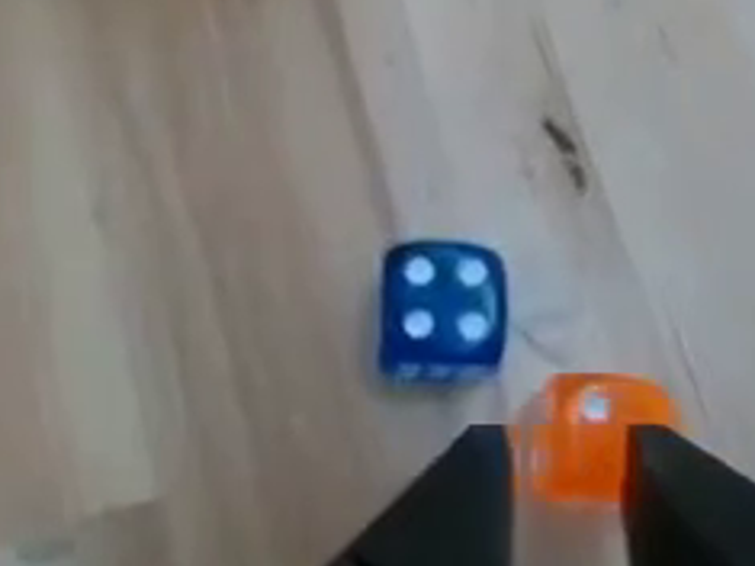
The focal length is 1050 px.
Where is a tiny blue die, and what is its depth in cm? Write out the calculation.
Position in the image: (444, 278)
Edge pixels: (443, 242), (443, 381)
Span in pixels = 381 - 242 = 139 px
Actual span ≈ 1.6 cm
Distance = focal length * actual span / span in pixels = 1050 * 1.6 / 139 = 12.1 cm
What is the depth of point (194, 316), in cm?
12.3
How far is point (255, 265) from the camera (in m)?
0.126
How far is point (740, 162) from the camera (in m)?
0.137
